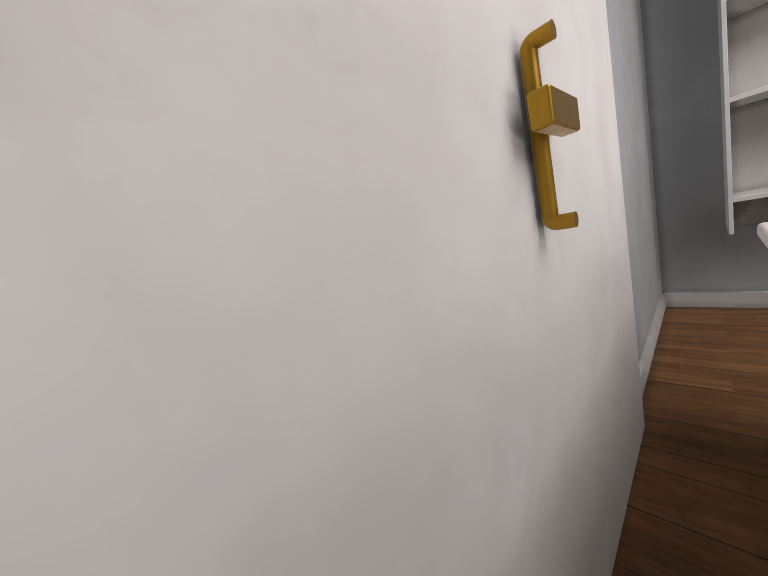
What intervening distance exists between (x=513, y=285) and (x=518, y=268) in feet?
0.099

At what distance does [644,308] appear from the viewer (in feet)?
5.357

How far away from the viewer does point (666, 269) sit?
2212 millimetres

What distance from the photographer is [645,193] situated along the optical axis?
1814 mm

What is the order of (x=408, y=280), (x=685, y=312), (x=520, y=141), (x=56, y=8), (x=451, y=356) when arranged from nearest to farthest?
(x=56, y=8)
(x=408, y=280)
(x=451, y=356)
(x=520, y=141)
(x=685, y=312)

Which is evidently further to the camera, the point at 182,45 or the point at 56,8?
the point at 182,45

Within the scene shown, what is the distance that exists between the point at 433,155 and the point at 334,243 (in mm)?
156

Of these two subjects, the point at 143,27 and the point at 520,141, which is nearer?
the point at 143,27

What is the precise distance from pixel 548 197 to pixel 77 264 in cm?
52.3

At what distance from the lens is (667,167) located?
2064 millimetres

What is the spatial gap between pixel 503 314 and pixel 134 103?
389 millimetres

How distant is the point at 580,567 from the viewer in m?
0.568

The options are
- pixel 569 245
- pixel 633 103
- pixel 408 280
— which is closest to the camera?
pixel 408 280

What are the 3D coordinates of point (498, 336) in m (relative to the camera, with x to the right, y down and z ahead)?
(0.144, 0.061, 0.380)

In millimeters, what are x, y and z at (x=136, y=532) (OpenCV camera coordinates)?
(-114, 112, 138)

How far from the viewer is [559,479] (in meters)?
0.508

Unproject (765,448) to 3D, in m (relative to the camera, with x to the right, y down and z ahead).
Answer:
(1.268, 0.534, 1.000)

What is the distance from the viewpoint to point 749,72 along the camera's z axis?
164.5 cm

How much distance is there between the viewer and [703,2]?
1.773m

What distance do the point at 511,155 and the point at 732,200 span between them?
2065 millimetres

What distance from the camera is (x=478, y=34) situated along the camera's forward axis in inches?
14.58

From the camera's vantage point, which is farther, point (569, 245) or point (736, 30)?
point (736, 30)

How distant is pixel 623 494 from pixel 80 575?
3.832 feet
